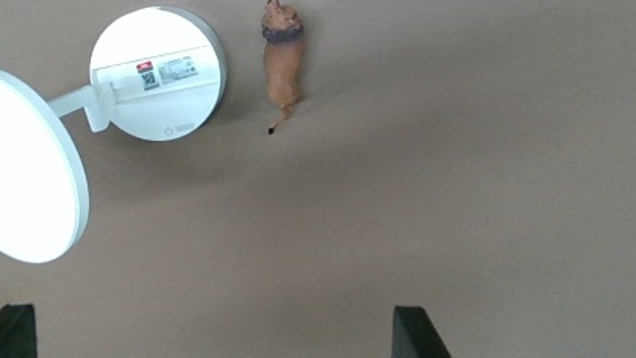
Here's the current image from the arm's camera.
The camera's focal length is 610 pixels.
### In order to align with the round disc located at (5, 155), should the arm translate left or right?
It's left for the round disc located at (5, 155).

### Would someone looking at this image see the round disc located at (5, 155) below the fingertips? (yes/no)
No.

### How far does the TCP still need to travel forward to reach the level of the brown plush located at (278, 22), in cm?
31 cm or so.

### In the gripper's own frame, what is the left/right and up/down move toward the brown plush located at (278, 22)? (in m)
Move 0.03 m to the right and 0.09 m up.

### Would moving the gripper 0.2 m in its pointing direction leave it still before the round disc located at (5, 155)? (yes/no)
no

